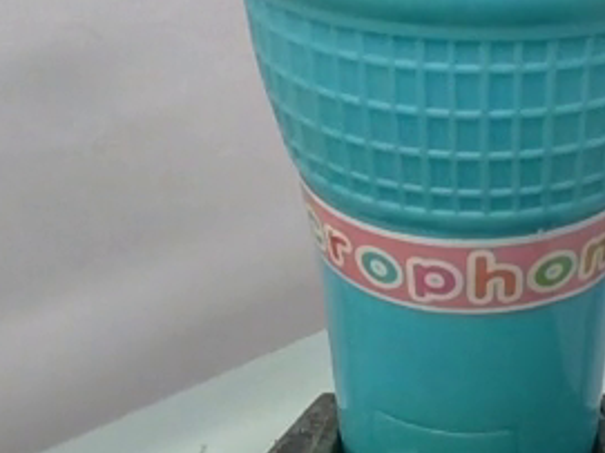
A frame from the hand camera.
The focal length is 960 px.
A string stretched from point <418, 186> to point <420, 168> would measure 2 millimetres.
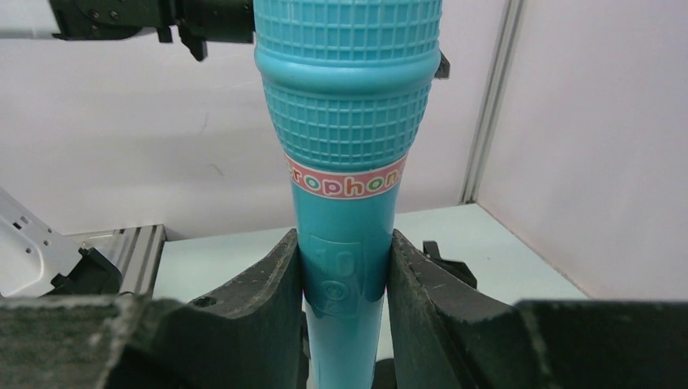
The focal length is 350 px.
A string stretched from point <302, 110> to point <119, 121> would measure 657 millimetres.
